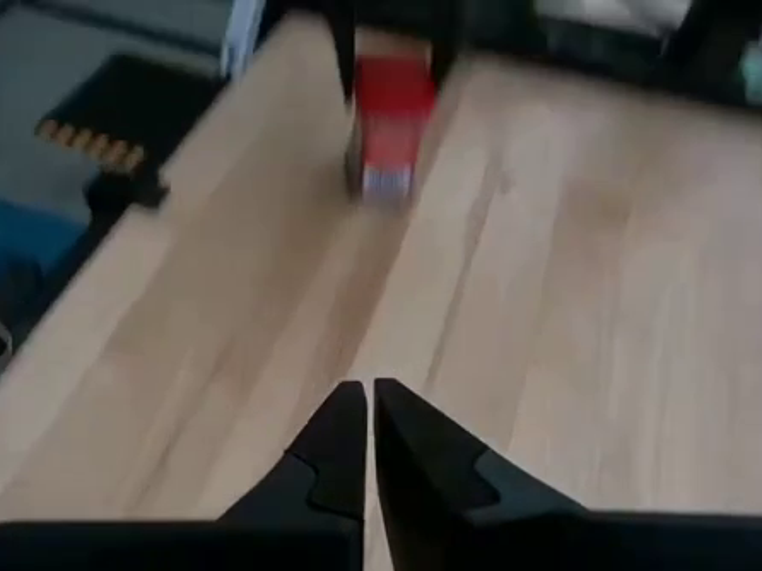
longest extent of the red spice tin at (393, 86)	90 mm
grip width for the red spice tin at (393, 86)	41 mm
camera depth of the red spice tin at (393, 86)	333 mm
